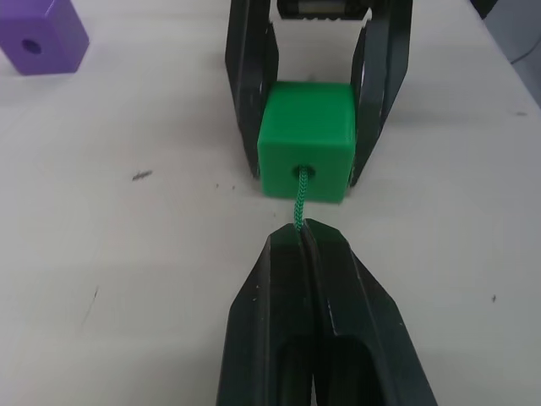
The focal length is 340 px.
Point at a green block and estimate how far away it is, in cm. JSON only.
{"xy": [307, 130], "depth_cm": 9.7}
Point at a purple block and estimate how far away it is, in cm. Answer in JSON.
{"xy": [44, 38], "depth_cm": 14.6}
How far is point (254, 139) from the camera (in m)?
0.11
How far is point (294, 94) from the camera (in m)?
0.11
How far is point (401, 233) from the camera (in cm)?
10.8
